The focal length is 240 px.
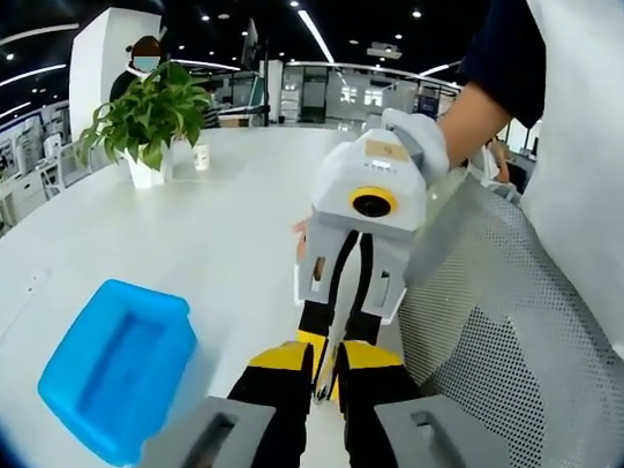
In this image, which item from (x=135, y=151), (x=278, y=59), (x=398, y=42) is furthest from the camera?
(x=278, y=59)

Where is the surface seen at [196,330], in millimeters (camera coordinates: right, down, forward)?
(-123, 101, 223)

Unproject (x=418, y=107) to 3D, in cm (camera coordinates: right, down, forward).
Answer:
(249.1, -301.3, 483.6)

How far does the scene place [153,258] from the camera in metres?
0.314

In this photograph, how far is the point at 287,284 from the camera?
0.965ft

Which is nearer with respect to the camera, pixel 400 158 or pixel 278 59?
pixel 400 158

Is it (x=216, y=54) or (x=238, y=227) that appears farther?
(x=216, y=54)

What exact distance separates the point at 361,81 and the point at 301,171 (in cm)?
544.2

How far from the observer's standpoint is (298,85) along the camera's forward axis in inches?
193.88

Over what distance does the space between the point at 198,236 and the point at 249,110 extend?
1662 millimetres

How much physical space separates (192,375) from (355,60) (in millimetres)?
6220

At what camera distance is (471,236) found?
22.3 cm

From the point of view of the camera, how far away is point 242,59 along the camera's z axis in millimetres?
1327

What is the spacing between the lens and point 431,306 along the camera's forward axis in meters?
0.240

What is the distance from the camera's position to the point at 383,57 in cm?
437.9

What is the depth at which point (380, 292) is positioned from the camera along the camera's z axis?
0.160 metres

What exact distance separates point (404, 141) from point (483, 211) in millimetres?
150

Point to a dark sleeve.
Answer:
[503, 37]
